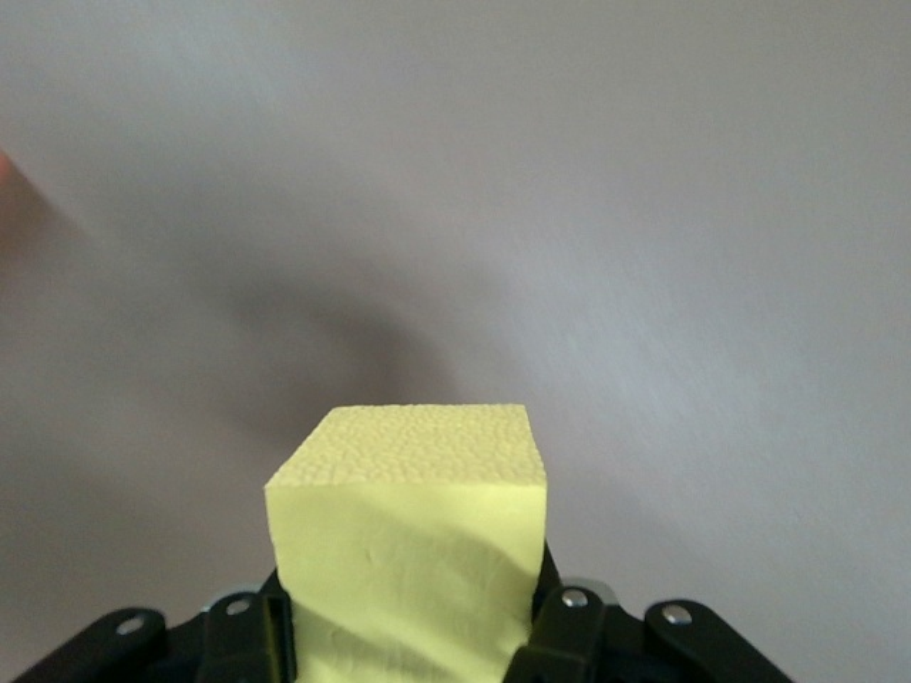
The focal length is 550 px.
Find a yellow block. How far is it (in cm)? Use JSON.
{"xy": [406, 508], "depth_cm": 11.1}
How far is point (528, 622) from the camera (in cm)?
11.8
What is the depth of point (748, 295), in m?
0.262
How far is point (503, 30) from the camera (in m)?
0.252
